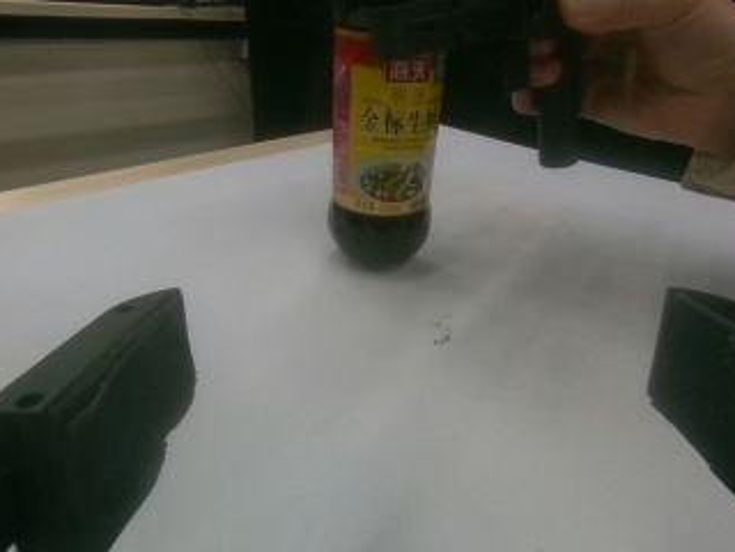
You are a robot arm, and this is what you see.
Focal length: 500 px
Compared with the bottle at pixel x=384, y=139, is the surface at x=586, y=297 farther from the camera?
Yep
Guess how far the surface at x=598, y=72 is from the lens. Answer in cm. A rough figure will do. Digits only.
28
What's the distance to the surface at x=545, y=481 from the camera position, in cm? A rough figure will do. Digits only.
19
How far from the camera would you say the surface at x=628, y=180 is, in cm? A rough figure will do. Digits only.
56
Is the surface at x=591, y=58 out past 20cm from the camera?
Yep
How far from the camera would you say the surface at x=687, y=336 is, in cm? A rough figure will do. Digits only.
8
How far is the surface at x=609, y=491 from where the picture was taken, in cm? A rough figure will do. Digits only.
19
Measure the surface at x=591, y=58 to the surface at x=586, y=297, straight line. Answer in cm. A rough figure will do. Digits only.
14
